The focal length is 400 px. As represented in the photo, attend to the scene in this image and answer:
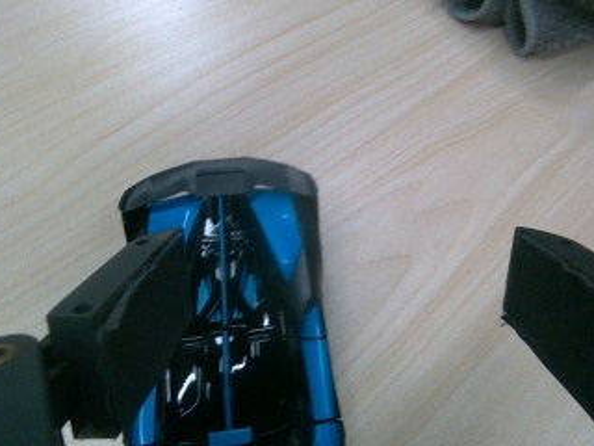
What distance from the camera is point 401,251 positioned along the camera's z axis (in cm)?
16.9

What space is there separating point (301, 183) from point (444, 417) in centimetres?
9.9

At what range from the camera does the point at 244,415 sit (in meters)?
0.115

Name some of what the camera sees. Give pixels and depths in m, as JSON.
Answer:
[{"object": "cloth", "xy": [567, 21], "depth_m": 0.208}]

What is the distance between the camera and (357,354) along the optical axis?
15.2 centimetres

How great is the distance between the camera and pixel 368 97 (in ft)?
0.667

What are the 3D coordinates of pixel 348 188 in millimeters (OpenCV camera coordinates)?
(23, -15, 181)

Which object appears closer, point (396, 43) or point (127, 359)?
point (127, 359)

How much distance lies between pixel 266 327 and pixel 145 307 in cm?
5.7

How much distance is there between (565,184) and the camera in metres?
0.186

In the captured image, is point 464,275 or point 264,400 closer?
point 264,400

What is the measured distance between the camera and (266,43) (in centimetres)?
21.5

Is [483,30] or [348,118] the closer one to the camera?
[348,118]

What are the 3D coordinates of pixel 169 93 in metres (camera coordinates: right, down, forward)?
(-0.062, -0.063, 0.199)

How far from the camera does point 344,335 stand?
0.507 ft

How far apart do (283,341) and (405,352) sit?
0.178 ft

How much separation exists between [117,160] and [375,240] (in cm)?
12.0

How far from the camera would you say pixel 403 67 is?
212 millimetres
